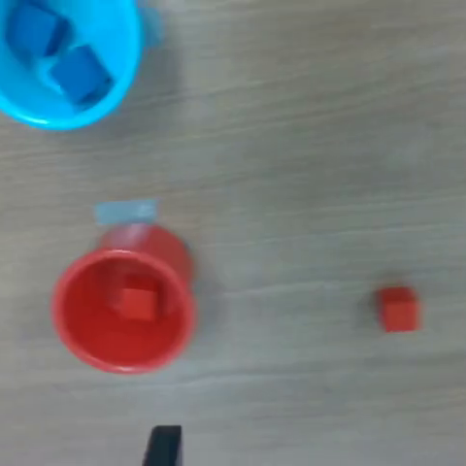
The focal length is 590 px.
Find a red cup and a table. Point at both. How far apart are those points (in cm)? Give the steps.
Red cup: pixel (135, 302), depth ~ 44.3 cm
Table: pixel (309, 194), depth ~ 43.4 cm
Difference in the image plane ~ 15.1 cm
Depth difference = 44.3 - 43.4 = 0.9 cm
Total distance = sqrt(difference in the image plane**2 + depth difference**2) = sqrt(15.1**2 + 0.9**2) = 15.1 cm
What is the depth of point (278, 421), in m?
0.515
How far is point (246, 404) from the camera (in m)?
0.509
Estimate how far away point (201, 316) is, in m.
0.477
